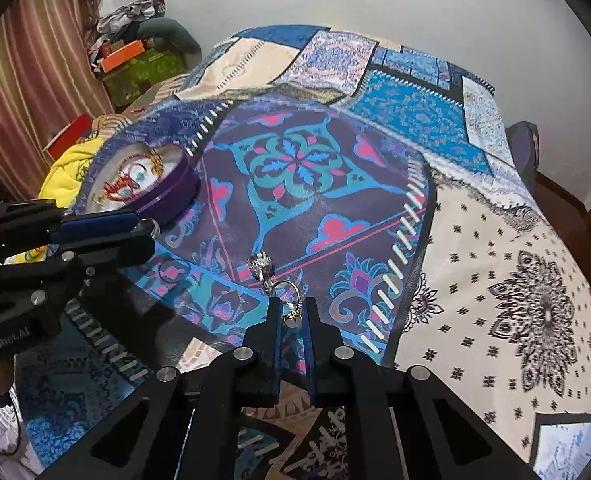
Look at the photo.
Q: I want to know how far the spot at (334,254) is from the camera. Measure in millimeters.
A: 152 mm.
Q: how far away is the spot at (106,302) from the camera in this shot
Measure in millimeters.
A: 133 mm.
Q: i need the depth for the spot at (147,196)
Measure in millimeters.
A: 146 mm.
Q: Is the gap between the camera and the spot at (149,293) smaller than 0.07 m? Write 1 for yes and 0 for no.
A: 0
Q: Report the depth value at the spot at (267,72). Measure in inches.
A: 17.5 in.
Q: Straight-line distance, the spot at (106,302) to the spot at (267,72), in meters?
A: 0.519 m.
